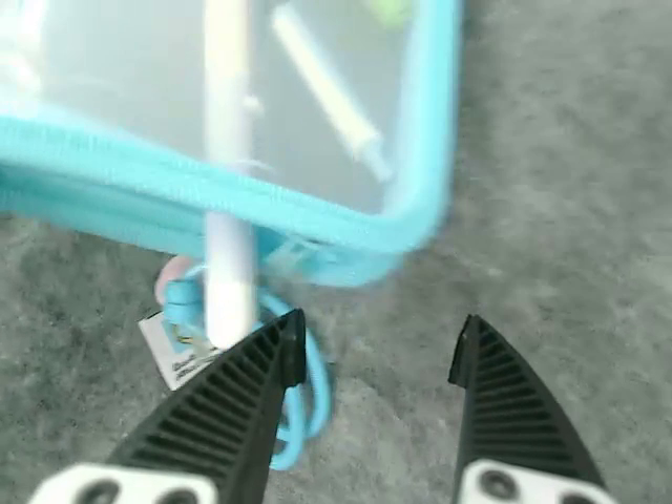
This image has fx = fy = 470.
Tell me the distance from the viewpoint to the spot at pixel x=433, y=286. In cm, please. Leave out the unit.
19.5
I'm trying to figure out if the spot at pixel x=587, y=343 or the spot at pixel x=122, y=236 is closer to the camera. Which?
spot at pixel x=122, y=236
Find the distance between the spot at pixel x=439, y=97 and the spot at pixel x=433, y=286. In cm, please. Leave out the unit.
7.5
What is the depth value of the spot at pixel x=439, y=97, in cm? Leave out the unit.
18.2
Work out how far the spot at pixel x=568, y=161 is from the camera's viewpoint. In cm, please. Leave out the unit.
19.9
Looking at this photo, what's the depth of the spot at pixel x=252, y=187, in cm? Leave out the unit.
12.9
